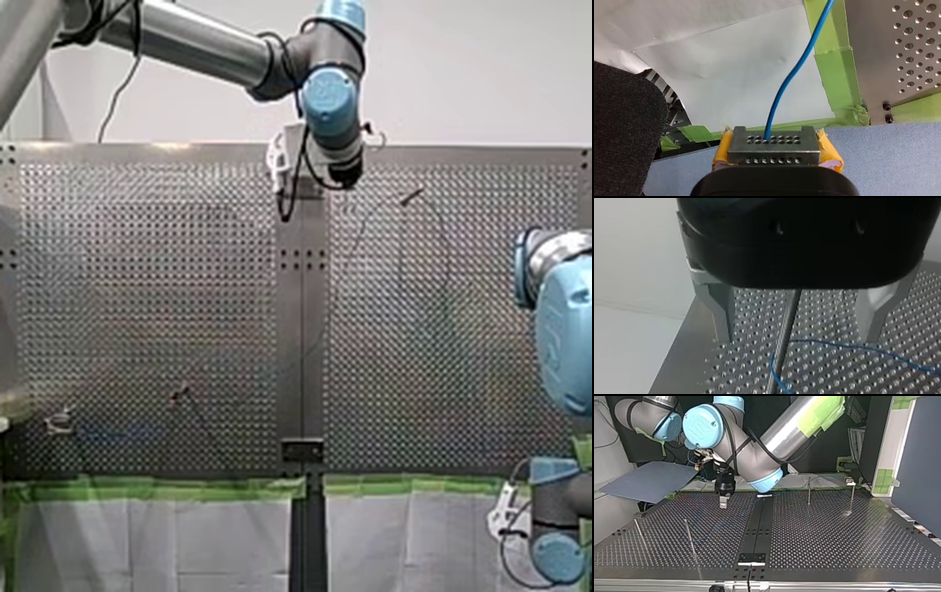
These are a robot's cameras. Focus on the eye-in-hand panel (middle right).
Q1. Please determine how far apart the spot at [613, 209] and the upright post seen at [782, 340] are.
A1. About 115 cm

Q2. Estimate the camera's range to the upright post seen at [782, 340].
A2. About 36 cm

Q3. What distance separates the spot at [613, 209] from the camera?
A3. About 131 cm

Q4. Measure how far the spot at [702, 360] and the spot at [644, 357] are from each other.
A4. About 99 cm

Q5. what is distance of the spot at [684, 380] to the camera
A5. About 41 cm

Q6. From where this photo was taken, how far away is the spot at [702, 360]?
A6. About 45 cm

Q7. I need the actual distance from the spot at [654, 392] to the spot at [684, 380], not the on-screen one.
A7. About 4 cm

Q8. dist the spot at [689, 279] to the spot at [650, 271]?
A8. About 15 cm

